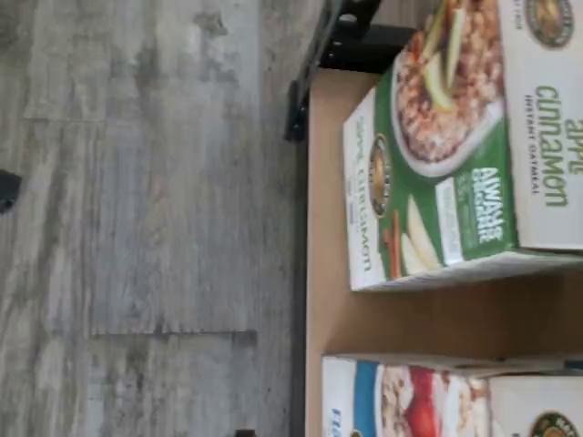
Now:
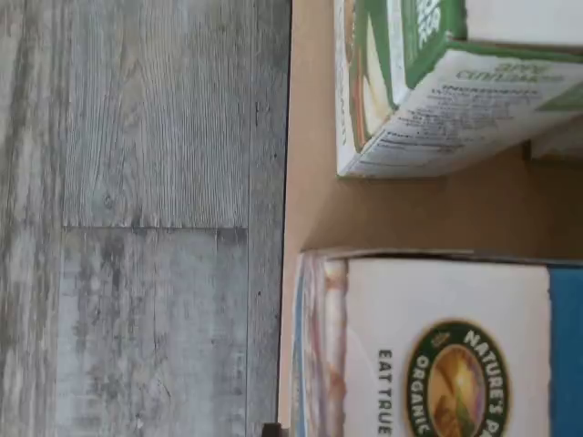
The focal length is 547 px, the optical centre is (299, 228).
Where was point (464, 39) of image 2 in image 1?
[517, 247]
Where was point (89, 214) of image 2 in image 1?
[116, 323]
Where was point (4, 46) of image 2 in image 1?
[39, 173]
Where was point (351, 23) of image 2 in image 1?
[382, 189]
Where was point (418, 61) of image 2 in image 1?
[477, 248]
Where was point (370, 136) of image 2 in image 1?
[408, 274]
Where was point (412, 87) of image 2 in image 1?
[467, 259]
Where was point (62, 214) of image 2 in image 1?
[91, 323]
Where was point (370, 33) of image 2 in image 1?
[414, 209]
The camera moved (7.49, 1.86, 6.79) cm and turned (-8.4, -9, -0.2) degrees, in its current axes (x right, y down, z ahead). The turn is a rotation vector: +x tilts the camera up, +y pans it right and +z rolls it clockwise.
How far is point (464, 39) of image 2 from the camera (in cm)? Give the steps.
Match in image 1: (517, 247)
Lens distortion: small
Corrected for the turn = (517, 247) rotated by (8.4, 9, 0.2) degrees = (626, 166)
Shift in x = 626 - 464 = 162 px
Pixels from centre = 626 - 299 = 327 px
Depth = (focal length * move right - pixels from centre * move ahead) / shift = (547 * 7.49 - 327 * 6.79) / 162 = (4097.03 - 2220.33) / 162 = 1876.7 / 162 = 11.6 cm
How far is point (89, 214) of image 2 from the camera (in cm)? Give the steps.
Match in image 1: (116, 323)
Lens distortion: small
Corrected for the turn = (116, 323) rotated by (8.4, 9, 0.2) degrees = (209, 239)
Shift in x = 209 - 89 = 120 px
Pixels from centre = 209 - 299 = -90 px
Depth = (focal length * move right - pixels from centre * move ahead) / shift = (547 * 7.49 - (-90) * 6.79) / 120 = (4097.03 - (-611.1)) / 120 = 4708.13 / 120 = 39.2 cm
